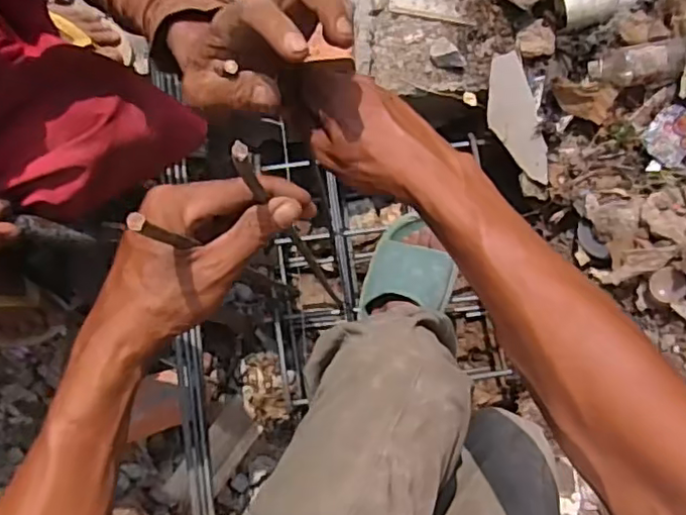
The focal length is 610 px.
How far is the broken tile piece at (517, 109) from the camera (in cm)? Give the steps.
Opposite edges: (511, 51), (542, 185)
True span ≈ 20.2 cm
Apparent span = √((542 − 511)² + (185 − 51)²) = 138 px
Distance from the camera = focal length × true span / apparent span = 610 × 20.2 / 138 = 89.3 cm
